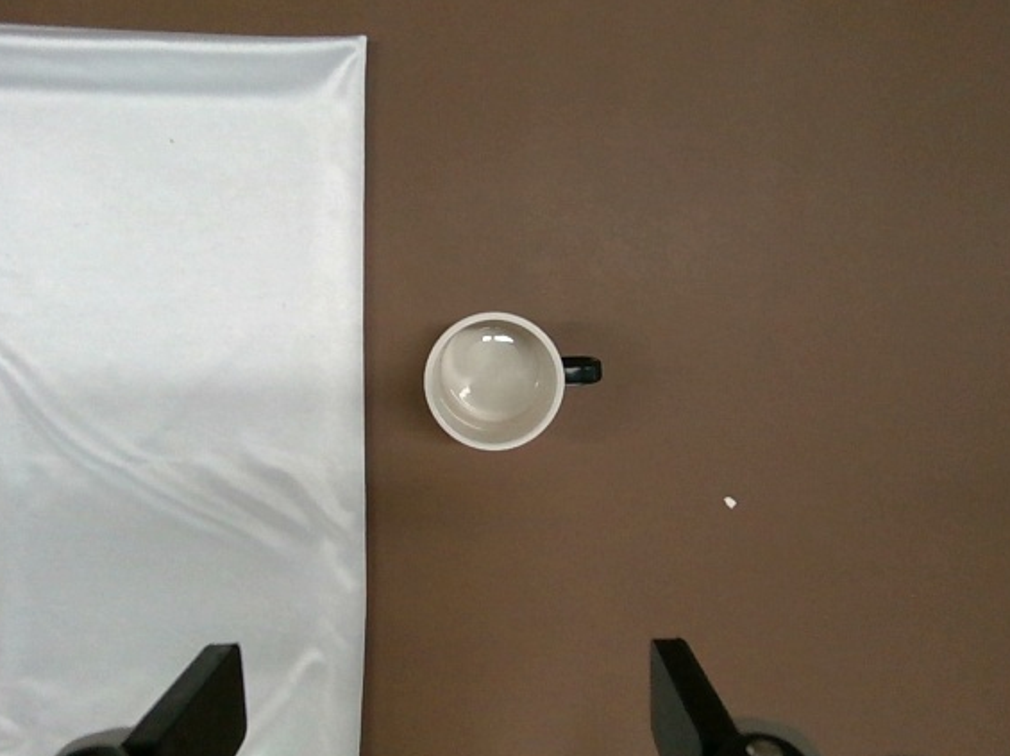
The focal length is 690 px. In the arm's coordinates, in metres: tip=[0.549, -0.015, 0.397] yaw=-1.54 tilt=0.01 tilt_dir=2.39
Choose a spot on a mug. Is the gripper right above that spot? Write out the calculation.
Mug: pixel (494, 379)
Going straight down, the gripper lands at: (480, 413)
Gap right in the image ≈ 0.011 m
Gap up in the image ≈ 0.026 m
Image right, in the arm's axes = (cos(yaw), sin(yaw)) = (cos(-1.54), sin(-1.54)) = (0.031, -1.000)
Image up, in the arm's axes = (-sin(yaw), cos(yaw)) = (1.000, 0.031)
Move = gap right × image right + gap up × image up = 0.011 × (0.031, -1.000) + 0.026 × (1.000, 0.031) = (0.026, -0.010) m
Target = tip + move = (0.549, -0.015) + (0.026, -0.010) = (0.575, -0.025) m
Length of the move = √(0.026² + (-0.010)²) = 0.028 m
Lined up (within 0.02 m)? 0.028 ≥ 0.02, so no
